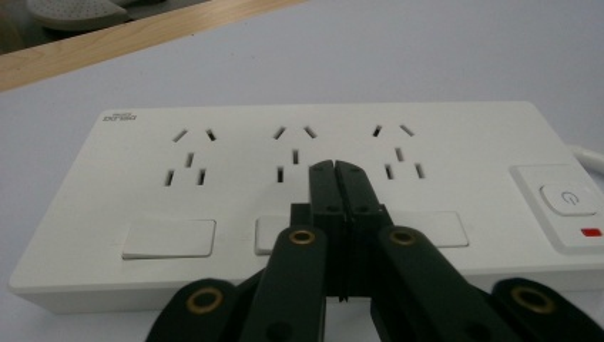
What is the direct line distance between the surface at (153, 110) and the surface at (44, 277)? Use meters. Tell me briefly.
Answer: Looks like 0.080 metres.
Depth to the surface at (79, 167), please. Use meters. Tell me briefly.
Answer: It's 0.124 metres away.
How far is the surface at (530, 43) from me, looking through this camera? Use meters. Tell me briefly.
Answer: The depth is 0.233 metres.
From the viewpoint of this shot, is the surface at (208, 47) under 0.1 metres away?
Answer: no
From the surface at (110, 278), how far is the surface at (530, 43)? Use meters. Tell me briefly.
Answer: Roughly 0.301 metres in a straight line.
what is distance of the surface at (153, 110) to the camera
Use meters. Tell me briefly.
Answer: The camera is 0.145 metres from the surface at (153, 110).
